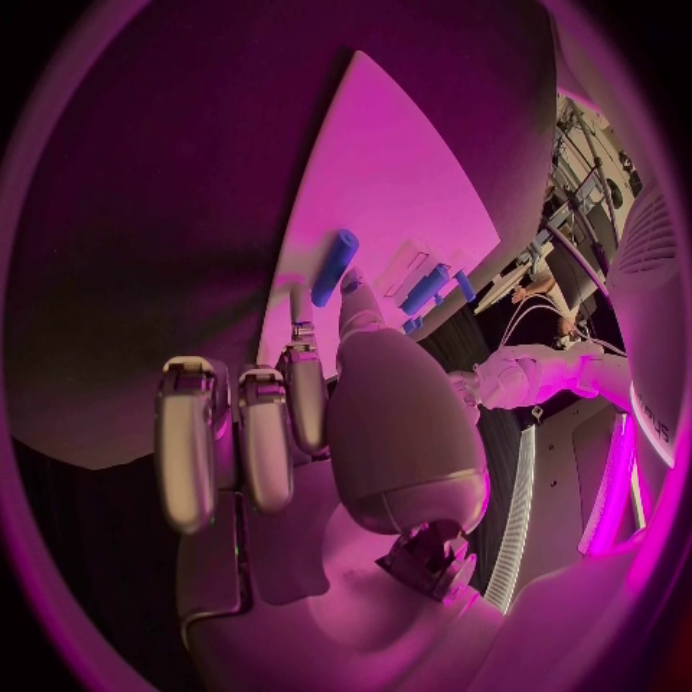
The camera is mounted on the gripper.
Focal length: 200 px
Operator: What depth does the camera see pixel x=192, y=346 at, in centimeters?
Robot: Approx. 12.6 cm.
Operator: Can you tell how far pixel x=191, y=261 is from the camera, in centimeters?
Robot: Approx. 7.9 cm.
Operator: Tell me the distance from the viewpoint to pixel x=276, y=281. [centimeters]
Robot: Approx. 12.1 cm.
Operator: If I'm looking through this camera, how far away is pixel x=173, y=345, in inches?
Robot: Approx. 4.4 in.
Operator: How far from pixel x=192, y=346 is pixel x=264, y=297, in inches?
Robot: Approx. 2.7 in.
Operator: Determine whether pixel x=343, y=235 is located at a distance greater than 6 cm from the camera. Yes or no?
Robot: Yes.
